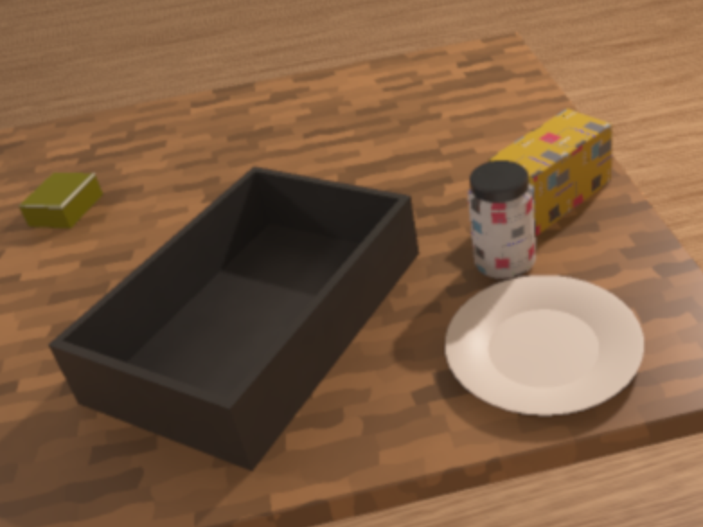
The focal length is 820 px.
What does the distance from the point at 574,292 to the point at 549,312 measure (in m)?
0.032

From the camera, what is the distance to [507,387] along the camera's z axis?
0.696 metres

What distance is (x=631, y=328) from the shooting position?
71.9cm

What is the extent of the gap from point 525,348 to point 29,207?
631mm

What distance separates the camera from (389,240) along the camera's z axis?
811mm

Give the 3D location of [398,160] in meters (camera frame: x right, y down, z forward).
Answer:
(0.059, -0.129, 1.034)

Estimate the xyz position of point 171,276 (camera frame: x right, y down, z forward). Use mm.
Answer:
(-178, 12, 844)

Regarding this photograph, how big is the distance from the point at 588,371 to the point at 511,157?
0.259 metres

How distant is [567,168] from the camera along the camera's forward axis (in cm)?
85.3

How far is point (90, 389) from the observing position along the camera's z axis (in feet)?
2.473

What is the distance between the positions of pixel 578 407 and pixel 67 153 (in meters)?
0.834

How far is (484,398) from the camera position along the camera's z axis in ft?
2.252

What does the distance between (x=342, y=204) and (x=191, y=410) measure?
294 millimetres

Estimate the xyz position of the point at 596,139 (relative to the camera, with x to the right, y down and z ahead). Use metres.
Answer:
(0.265, -0.134, 0.868)

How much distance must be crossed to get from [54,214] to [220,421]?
474mm

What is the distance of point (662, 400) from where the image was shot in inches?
26.32

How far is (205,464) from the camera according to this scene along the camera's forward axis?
27.73 inches

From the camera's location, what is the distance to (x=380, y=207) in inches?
33.59
